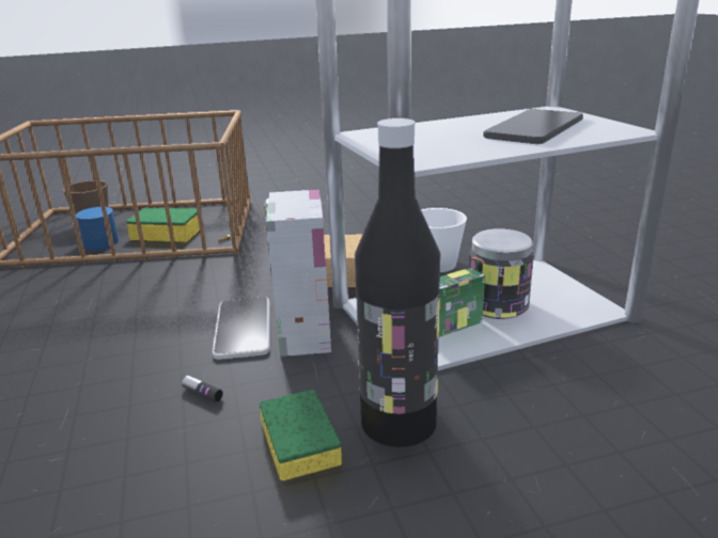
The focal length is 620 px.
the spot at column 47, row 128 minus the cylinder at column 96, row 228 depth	975 millimetres.
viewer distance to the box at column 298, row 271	699 millimetres.
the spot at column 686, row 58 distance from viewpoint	654 millimetres.
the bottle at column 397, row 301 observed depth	527 millimetres.
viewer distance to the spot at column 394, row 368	556 millimetres.
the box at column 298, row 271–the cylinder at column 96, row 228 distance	525 millimetres.
